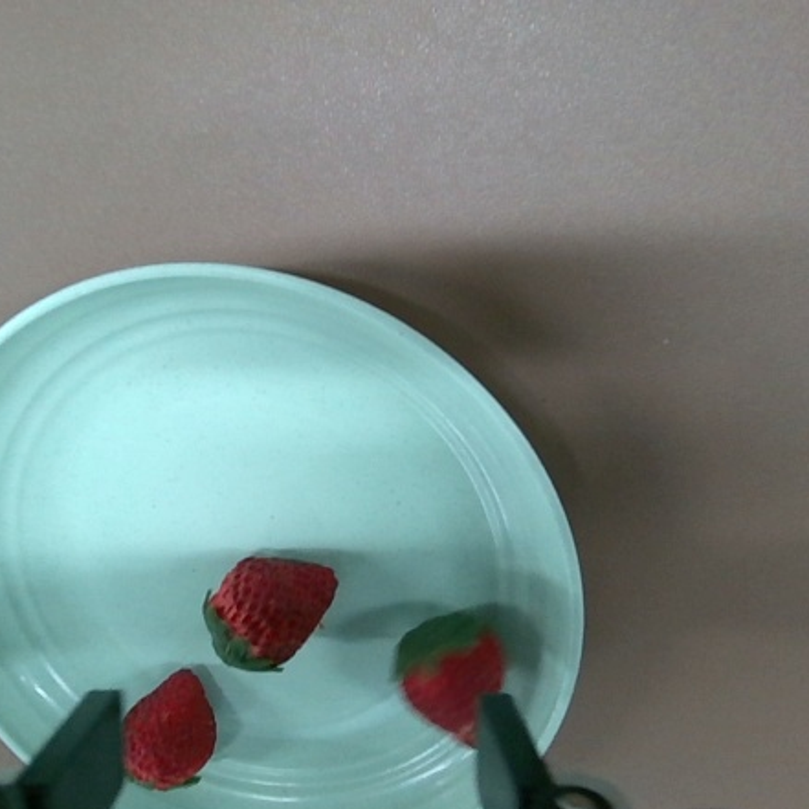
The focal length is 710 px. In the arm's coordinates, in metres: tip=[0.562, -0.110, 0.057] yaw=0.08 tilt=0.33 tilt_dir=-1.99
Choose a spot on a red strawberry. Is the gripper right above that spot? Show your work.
Red strawberry: pixel (272, 600)
Where the gripper would land: (338, 593)
Offset right in the picture ~ -0.015 m
Offset up in the picture ~ 0.007 m
Picture right, in the arm's axes = (cos(yaw), sin(yaw)) = (cos(0.08), sin(0.08)) = (0.997, 0.080)
Picture up, in the arm's axes = (-sin(yaw), cos(yaw)) = (-0.080, 0.997)
Move = offset right * picture right + offset up * picture up = -0.015 * (0.997, 0.080) + 0.007 * (-0.080, 0.997) = (-0.016, 0.006) m
Goal = tip + move = (0.562, -0.110) + (-0.016, 0.006) = (0.546, -0.104) m
Length of the move = sqrt((-0.016)**2 + 0.006**2) = 0.017 m
Lined up (within 0.02 m)? 0.017 < 0.02, so yes
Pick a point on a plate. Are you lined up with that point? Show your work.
Plate: pixel (175, 421)
Where the gripper would land: (338, 593)
Offset right in the picture ~ -0.049 m
Offset up in the picture ~ 0.049 m
Picture right, in the arm's axes = (cos(yaw), sin(yaw)) = (cos(0.08), sin(0.08)) = (0.997, 0.080)
Picture up, in the arm's axes = (-sin(yaw), cos(yaw)) = (-0.080, 0.997)
Move = offset right * picture right + offset up * picture up = -0.049 * (0.997, 0.080) + 0.049 * (-0.080, 0.997) = (-0.053, 0.045) m
Goal = tip + move = (0.562, -0.110) + (-0.053, 0.045) = (0.509, -0.065) m
Length of the move = sqrt((-0.053)**2 + 0.045**2) = 0.070 m
Lined up (within 0.02 m)? 0.070 >= 0.02, so no
